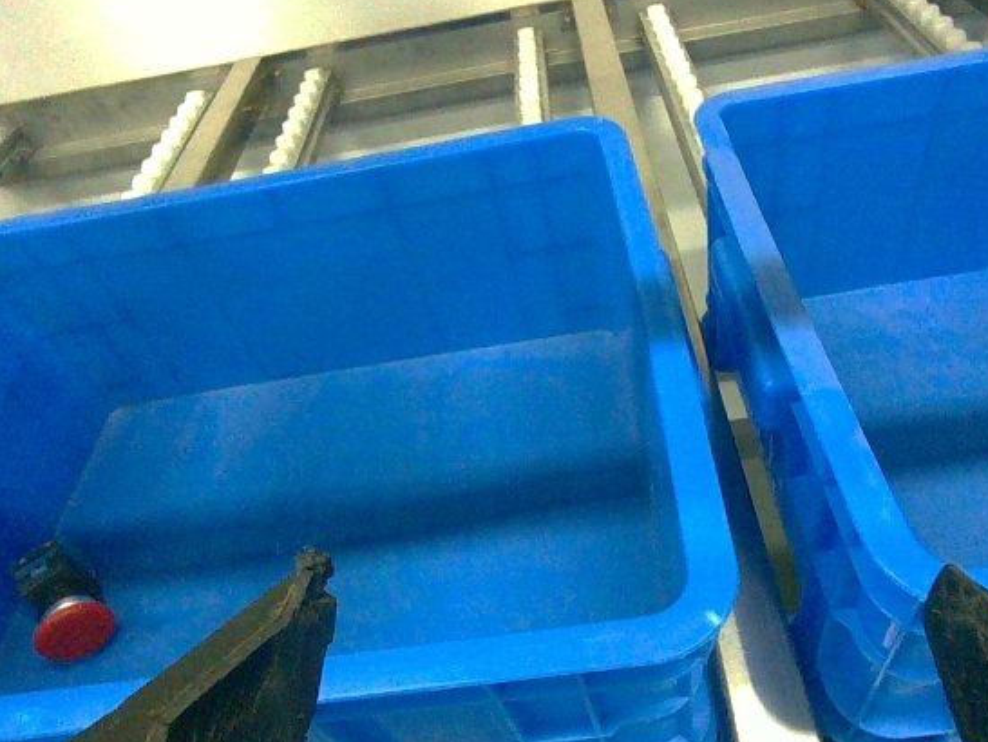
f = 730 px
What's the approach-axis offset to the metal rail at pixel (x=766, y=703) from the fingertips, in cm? I'd say 15.6cm.
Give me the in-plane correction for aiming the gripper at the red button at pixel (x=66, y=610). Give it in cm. Correction is 29.9cm to the left and 22.9cm down.
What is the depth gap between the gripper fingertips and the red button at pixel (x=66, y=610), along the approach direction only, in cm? 22.5cm more.
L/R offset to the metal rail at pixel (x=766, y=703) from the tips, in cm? Something like 8.4cm to the right.
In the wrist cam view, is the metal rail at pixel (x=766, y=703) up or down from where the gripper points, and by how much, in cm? Nudge it 21.4cm down.
